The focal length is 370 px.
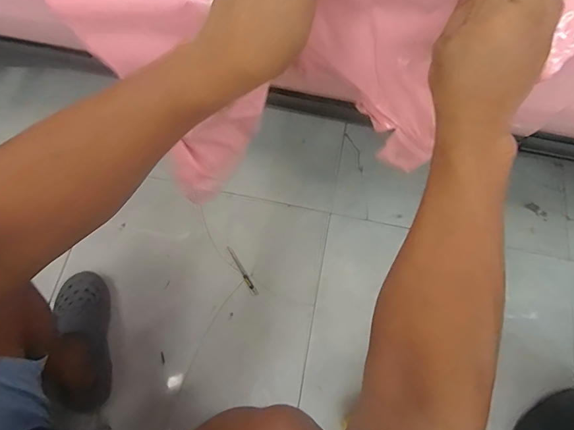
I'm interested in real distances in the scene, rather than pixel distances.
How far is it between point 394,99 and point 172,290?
66.4cm

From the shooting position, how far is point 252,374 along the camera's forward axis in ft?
2.547

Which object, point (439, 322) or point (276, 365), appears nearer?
point (439, 322)

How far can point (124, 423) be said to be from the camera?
73.5 cm

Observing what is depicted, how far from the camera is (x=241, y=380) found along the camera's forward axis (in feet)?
2.534

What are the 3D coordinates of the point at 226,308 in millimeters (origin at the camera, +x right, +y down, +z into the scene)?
(-140, 215, 842)

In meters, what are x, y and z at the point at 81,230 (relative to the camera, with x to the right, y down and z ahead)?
(-0.169, 0.013, 0.300)

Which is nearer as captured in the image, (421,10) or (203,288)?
(421,10)

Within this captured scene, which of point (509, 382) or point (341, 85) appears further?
point (509, 382)

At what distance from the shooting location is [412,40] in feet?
1.180

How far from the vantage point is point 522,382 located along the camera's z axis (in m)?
0.833

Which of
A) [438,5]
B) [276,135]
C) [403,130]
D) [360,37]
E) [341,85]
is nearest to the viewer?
[438,5]

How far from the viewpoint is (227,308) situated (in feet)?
2.765

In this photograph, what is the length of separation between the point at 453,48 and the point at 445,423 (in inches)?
10.50

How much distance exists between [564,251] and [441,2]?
86.4 centimetres

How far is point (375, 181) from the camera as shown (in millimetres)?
960

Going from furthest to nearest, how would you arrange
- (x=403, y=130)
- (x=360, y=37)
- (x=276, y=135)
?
1. (x=276, y=135)
2. (x=403, y=130)
3. (x=360, y=37)

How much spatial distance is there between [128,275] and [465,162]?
792 mm

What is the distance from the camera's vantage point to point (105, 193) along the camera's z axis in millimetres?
291

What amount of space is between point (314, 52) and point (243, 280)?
0.586 m

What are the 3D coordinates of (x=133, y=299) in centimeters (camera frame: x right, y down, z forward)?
(-35.5, 19.5, 84.4)

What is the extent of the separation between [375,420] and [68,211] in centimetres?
28.2

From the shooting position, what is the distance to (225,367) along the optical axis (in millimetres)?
790
